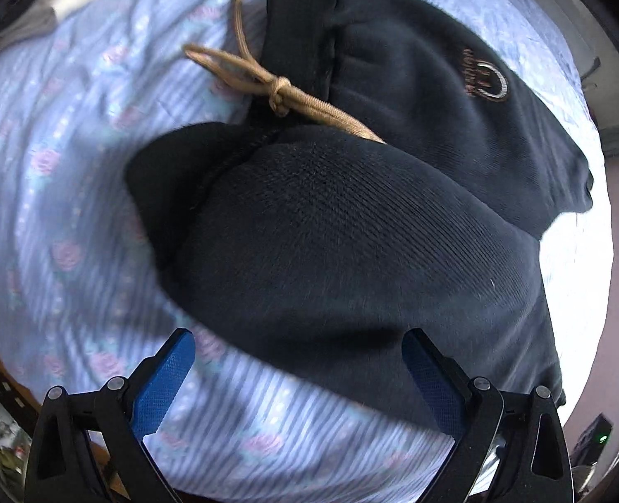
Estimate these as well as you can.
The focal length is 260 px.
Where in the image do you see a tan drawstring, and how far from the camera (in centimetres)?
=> 277,90, 10.0cm
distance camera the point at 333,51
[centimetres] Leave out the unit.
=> 10.7
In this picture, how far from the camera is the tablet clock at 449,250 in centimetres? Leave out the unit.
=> not in frame
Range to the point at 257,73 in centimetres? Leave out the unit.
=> 10.2
